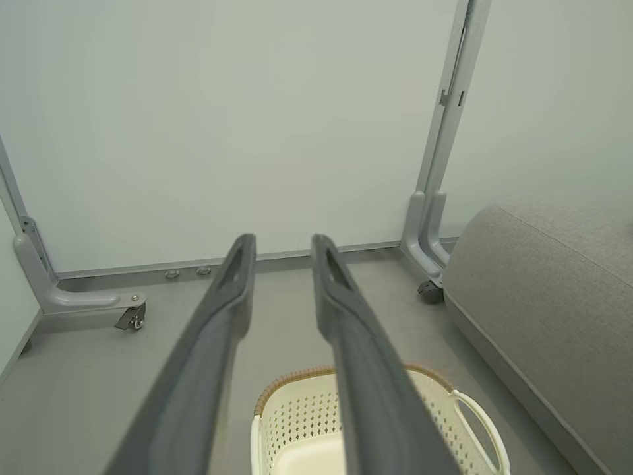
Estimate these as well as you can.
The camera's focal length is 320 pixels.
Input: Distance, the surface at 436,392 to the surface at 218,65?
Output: About 667 mm.
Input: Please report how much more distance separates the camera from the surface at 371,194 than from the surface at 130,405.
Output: About 321 mm.
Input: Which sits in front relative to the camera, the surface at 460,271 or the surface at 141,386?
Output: The surface at 141,386.
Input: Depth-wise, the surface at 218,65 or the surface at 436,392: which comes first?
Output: The surface at 436,392.
